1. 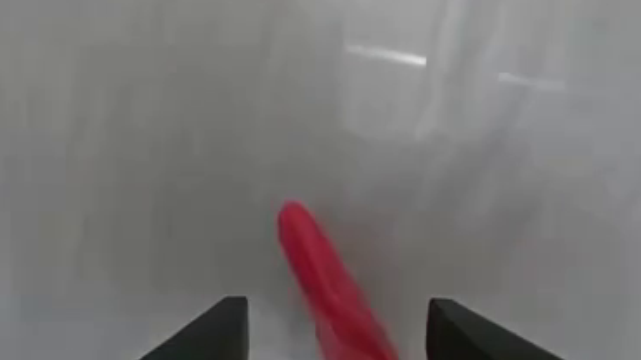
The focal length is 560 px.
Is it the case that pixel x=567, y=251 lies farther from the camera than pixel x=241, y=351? yes
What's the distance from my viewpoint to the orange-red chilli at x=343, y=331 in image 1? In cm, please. 11.1
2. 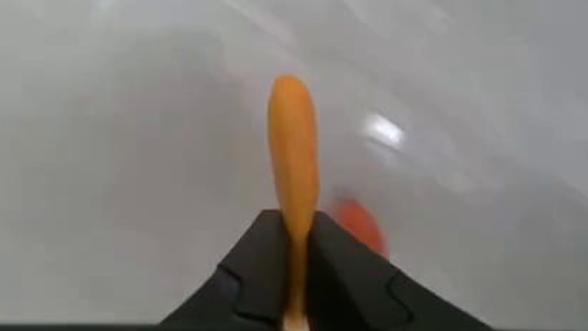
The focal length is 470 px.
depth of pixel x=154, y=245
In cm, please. 14.7
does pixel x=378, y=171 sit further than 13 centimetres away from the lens yes
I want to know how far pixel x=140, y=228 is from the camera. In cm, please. 14.4
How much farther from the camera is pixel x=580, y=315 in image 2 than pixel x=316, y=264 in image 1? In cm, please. 9.3
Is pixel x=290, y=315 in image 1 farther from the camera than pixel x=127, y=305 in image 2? no
